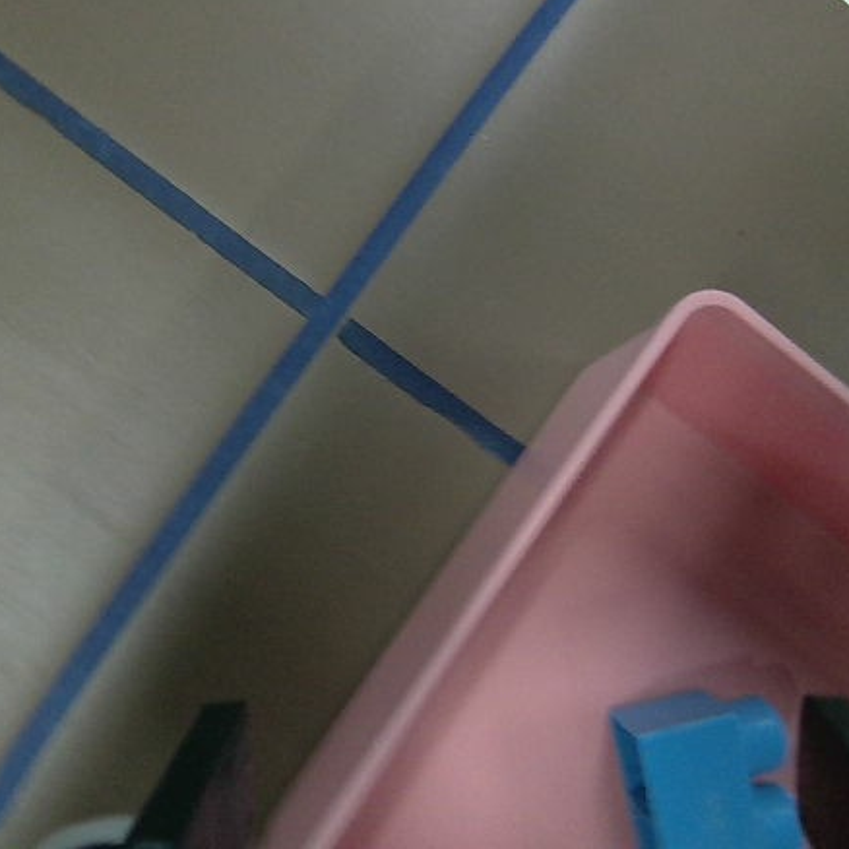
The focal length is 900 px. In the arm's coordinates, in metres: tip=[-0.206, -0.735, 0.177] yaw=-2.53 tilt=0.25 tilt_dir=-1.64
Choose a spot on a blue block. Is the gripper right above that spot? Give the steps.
Blue block: pixel (692, 751)
Going straight down, the gripper lands at: (457, 625)
Gap right in the image ≈ 0.090 m
Gap up in the image ≈ -0.056 m
Image right, in the arm's axes = (cos(yaw), sin(yaw)) = (cos(-2.53), sin(-2.53)) = (-0.819, -0.574)
Image up, in the arm's axes = (-sin(yaw), cos(yaw)) = (0.574, -0.819)
Move = gap right · image right + gap up · image up = 0.090 · (-0.819, -0.574) + (-0.056) · (0.574, -0.819) = (-0.106, -0.006) m
Goal = tip + move = (-0.206, -0.735) + (-0.106, -0.006) = (-0.312, -0.741) m
Distance to move = √((-0.106)² + (-0.006)²) = 0.106 m
Lined up (within 0.02 m)? 0.106 ≥ 0.02, so no
